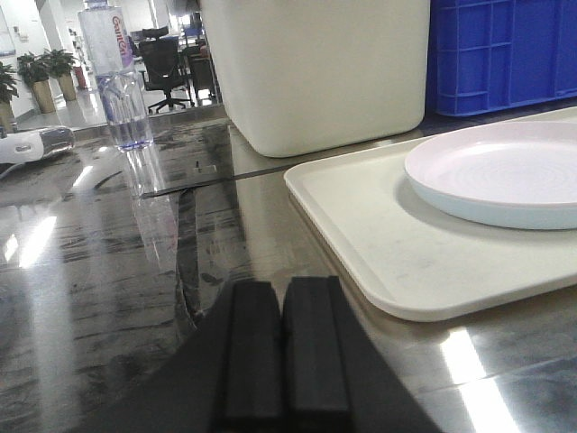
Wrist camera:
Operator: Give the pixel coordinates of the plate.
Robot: 505,171
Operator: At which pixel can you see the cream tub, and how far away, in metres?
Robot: 315,73, 0.485 metres
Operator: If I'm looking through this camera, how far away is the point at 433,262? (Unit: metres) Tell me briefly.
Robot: Approximately 0.284 metres.
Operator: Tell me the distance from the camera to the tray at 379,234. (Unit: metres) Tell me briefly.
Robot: It's 0.327 metres away.
